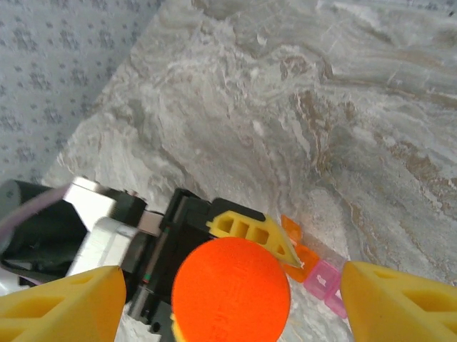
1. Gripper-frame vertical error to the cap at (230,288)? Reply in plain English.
The gripper's vertical error to the cap at (230,288), expressed in its own frame, is 22 millimetres down.
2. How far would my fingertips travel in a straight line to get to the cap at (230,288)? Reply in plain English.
Distance from the claw tips to the cap at (230,288) is estimated at 27 millimetres.
